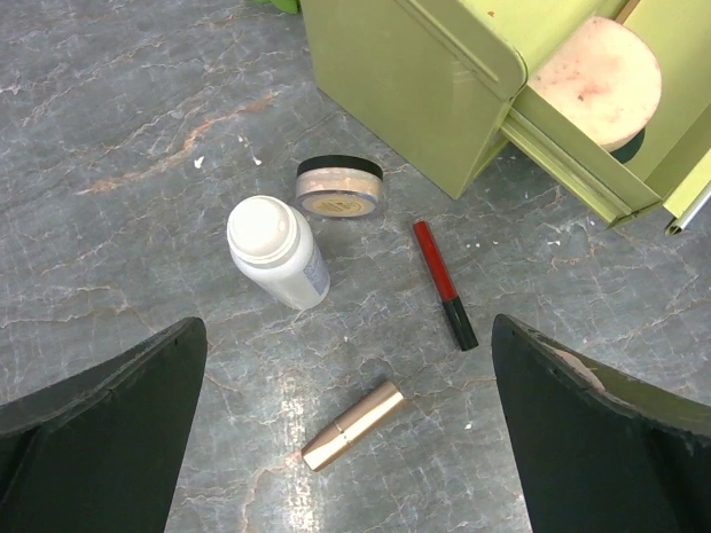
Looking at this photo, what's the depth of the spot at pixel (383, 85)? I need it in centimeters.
32.2
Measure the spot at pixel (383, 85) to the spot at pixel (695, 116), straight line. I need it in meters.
0.202
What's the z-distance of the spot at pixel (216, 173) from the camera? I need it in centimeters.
39.5
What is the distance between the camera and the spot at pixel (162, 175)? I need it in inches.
15.6
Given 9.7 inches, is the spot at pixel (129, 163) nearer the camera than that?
No.
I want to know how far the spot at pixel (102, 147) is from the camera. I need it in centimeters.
40.3
